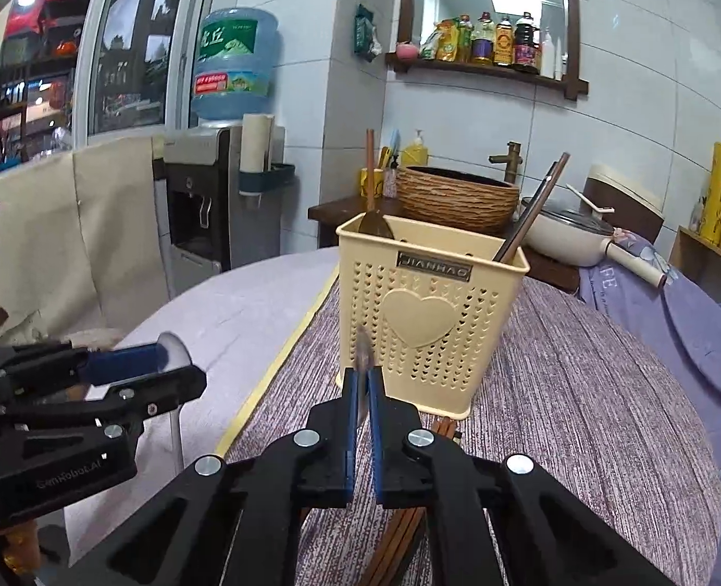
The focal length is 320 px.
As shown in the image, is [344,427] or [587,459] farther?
[587,459]

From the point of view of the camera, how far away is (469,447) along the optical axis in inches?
9.57

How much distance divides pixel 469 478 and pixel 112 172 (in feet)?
3.741

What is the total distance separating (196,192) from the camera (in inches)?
33.97

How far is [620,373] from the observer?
326mm

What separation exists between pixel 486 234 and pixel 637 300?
45.8 cm

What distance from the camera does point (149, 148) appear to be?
2.729 ft

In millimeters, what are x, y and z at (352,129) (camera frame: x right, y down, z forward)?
(-28, -574, 1026)

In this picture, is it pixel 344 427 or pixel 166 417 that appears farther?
pixel 166 417

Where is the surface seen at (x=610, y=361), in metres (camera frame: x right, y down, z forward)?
(0.360, 0.098, 0.350)

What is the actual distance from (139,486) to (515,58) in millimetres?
1301

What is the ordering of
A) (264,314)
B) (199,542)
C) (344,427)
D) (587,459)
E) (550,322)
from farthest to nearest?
(550,322), (264,314), (587,459), (344,427), (199,542)

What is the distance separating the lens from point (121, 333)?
0.487m

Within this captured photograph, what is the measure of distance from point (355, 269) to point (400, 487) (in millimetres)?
187

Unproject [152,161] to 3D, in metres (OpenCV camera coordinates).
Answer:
(-0.713, -0.449, 0.860)

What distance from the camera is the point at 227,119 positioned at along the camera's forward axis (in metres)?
0.829

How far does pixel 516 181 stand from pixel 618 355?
2.831ft

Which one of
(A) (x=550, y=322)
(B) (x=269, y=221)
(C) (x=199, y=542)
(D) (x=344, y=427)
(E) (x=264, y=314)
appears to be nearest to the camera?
(C) (x=199, y=542)

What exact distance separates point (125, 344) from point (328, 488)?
383mm

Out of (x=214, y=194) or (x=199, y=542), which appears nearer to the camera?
(x=199, y=542)

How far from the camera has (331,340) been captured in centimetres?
36.9

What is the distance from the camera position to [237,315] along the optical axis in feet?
1.307

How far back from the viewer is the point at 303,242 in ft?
3.585
